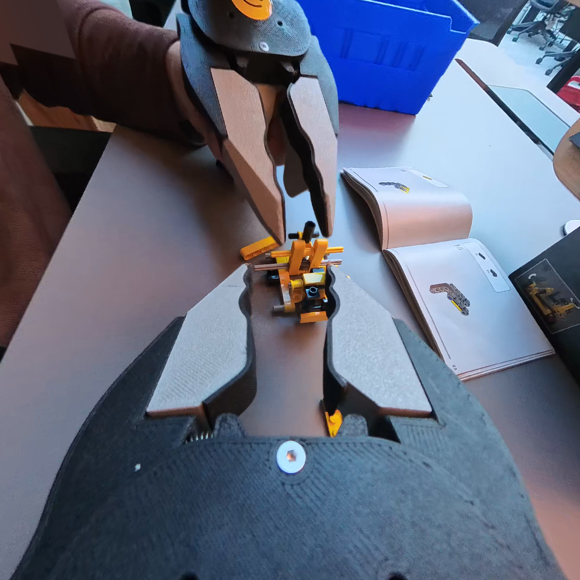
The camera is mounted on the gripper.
> Is the loose yellow beam near column 257, row 247 out past 10 centimeters from the camera?
a: Yes
b: No
a: Yes
> what is the distance from camera to the point at column 540, row 161 minus the distance to the point at column 515, row 399
a: 17.7 centimeters
b: 33.1 centimeters
a: 17.7 centimeters
> camera to the open instruction booklet near column 455, row 298 distance pls
a: 42.9 centimeters
b: 20.1 centimeters
b: 20.1 centimeters
> Which one is closer up, the blue bin near column 392, row 53 or the point at column 22, row 282?
a: the point at column 22, row 282
b: the blue bin near column 392, row 53
a: the point at column 22, row 282
> Taking depth into account, what's the distance between the blue bin near column 392, row 53 and the point at column 472, row 373?
a: 21.6 centimeters
b: 37.9 centimeters
b: 37.9 centimeters
> In terms of depth, which comes first from the camera: the point at column 345, row 223 or the point at column 148, row 258?
a: the point at column 345, row 223
b: the point at column 148, row 258
b: the point at column 148, row 258
> Work out how far the point at column 472, row 373 is from the camera's viewpoint.
a: 33.9 centimeters
b: 17.6 centimeters
b: 17.6 centimeters
